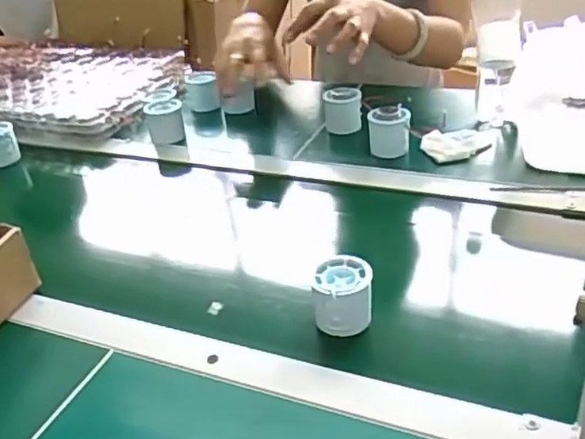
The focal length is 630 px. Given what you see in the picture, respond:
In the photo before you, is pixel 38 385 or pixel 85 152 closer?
pixel 38 385

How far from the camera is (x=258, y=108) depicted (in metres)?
1.07

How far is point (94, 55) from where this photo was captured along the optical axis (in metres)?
1.26

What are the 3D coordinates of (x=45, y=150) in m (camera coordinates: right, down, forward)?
(-0.424, -0.118, 1.076)

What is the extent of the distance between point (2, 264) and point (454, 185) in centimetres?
52.7

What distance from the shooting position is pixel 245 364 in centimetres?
54.0

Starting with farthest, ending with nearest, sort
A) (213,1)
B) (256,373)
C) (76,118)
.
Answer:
(213,1) > (76,118) > (256,373)

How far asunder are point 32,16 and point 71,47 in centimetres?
59.3

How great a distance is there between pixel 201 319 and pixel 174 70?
656 mm

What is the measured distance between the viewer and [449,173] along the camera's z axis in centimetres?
80.9

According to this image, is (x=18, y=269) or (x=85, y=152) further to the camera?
(x=85, y=152)

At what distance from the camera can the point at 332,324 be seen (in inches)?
21.82

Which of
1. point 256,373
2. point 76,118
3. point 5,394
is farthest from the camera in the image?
point 76,118

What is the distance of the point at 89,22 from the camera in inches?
51.69

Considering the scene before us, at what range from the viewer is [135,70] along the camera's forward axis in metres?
1.16

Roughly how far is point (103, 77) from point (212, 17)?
0.26 metres

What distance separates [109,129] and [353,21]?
45.8 cm

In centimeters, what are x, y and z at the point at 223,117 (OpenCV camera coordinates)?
(-11.7, -17.4, 106.7)

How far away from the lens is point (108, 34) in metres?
1.30

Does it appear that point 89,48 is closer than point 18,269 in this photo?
No

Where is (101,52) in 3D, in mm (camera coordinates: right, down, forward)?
(-389, -339, 1272)

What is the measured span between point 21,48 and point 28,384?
94.1 cm

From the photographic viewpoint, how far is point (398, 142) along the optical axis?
0.85 metres
